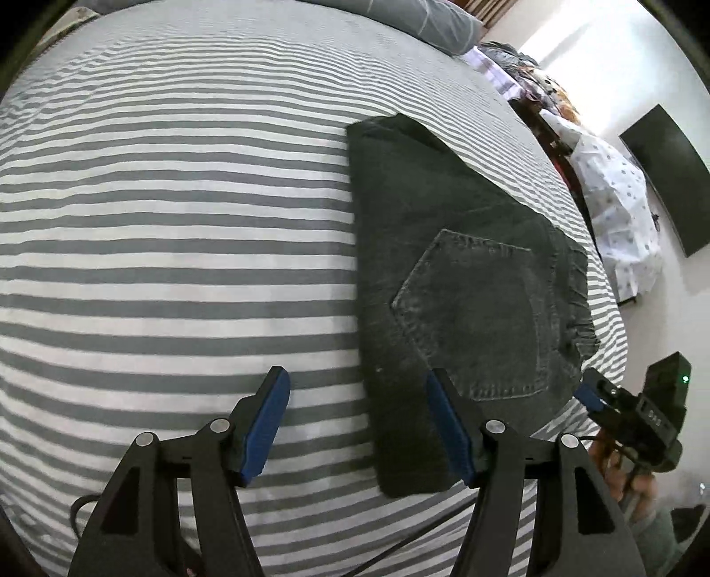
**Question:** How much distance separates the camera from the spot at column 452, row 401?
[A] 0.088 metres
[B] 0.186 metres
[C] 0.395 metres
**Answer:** A

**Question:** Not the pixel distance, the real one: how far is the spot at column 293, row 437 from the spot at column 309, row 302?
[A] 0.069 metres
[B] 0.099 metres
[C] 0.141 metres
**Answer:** A

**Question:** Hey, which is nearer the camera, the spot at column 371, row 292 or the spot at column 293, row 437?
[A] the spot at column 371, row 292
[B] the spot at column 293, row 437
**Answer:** B

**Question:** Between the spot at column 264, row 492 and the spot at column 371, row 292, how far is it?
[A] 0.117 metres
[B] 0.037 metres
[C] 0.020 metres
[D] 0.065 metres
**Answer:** A

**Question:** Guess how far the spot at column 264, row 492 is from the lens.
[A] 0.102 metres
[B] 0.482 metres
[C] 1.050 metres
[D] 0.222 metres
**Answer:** A

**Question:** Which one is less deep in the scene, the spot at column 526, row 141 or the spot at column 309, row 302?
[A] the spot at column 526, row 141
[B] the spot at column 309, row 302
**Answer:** B

